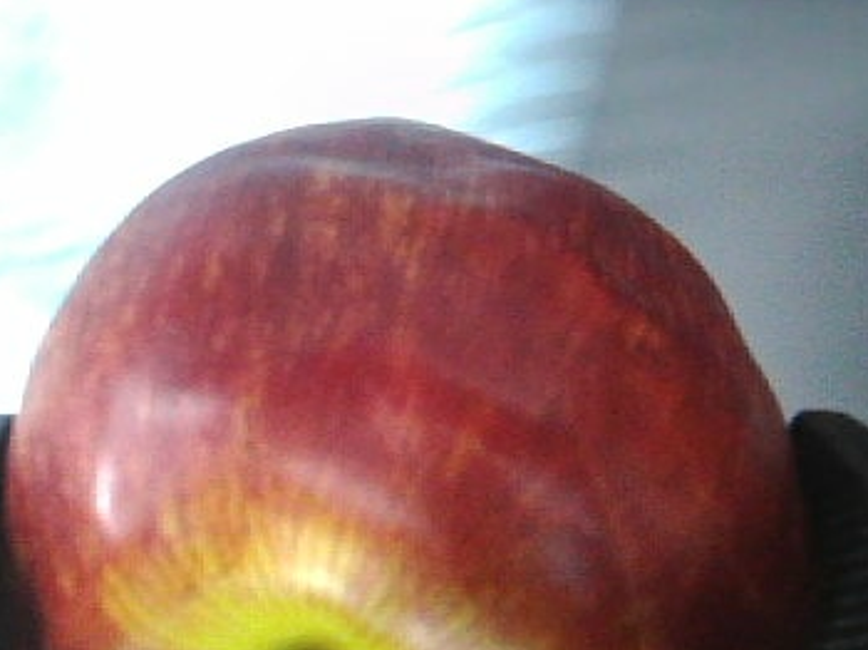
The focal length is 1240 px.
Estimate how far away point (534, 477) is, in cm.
8.2
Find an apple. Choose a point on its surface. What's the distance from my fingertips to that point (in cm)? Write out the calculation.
Where the fingertips would meet: pixel (405, 510), depth ≈ 12.0 cm
Apple: pixel (403, 507), depth ≈ 8.1 cm
Ahead = object depth − fingertip depth = 8.1 − 12.0 = -3.9 cm
Right of the fingertips ≈ 0.0 cm
Down from the fingertips ≈ -1.0 cm
Total distance = √(ahead² + right² + down²) = √((-3.9)² + 0.0² + (-1.0)²) = 4.0 cm
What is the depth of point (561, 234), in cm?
10.8
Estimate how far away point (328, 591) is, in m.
0.082
